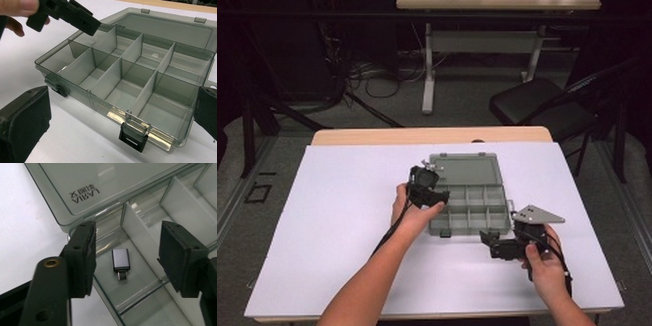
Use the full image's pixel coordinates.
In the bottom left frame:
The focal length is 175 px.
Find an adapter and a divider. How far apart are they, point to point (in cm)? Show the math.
Adapter: pixel (121, 260), depth ≈ 14.7 cm
Divider: pixel (139, 238), depth ≈ 14.5 cm
Difference in the image plane ≈ 2.4 cm
Depth difference = 14.7 - 14.5 = 0.2 cm
Distance = √(difference in the image plane² + depth difference²) = √(2.4² + 0.2²) = 2.4 cm
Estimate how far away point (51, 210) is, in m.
0.162
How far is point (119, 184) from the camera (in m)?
0.185
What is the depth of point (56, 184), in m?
0.179
